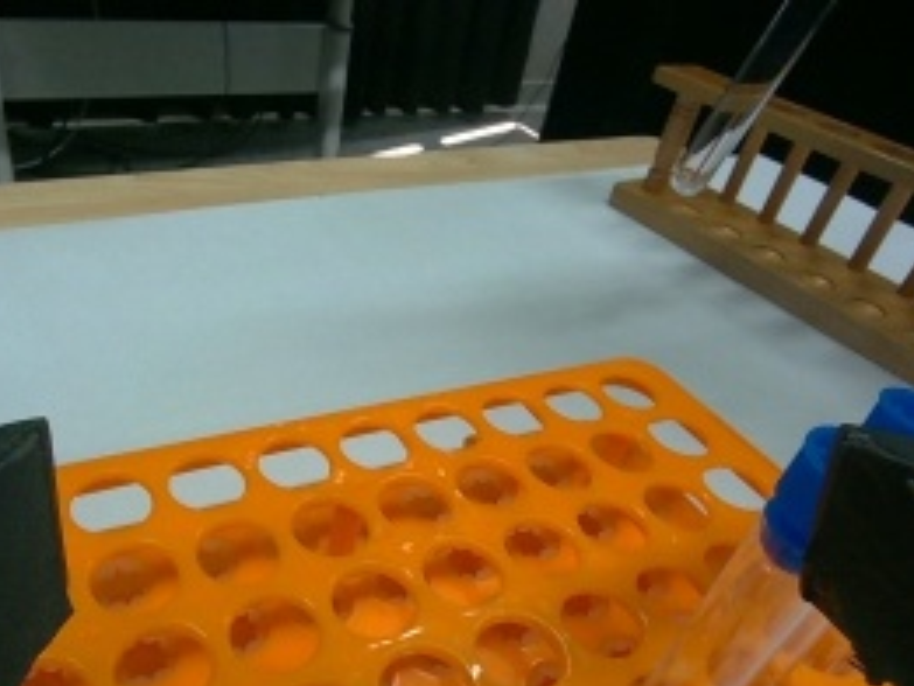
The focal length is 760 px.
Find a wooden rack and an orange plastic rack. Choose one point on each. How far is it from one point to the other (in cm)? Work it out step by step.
Wooden rack: at (870, 309), depth ≈ 39.1 cm
Orange plastic rack: at (390, 586), depth ≈ 16.9 cm
Gap in the image plane ≈ 27.4 cm
Depth gap = 39.1 − 16.9 = 22.2 cm
Straight-line distance = √(gap in the image plane² + depth gap²) = √(27.4² + 22.2²) = 35.3 cm
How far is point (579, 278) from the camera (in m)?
0.401
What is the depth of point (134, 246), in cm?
36.5
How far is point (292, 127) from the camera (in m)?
2.248
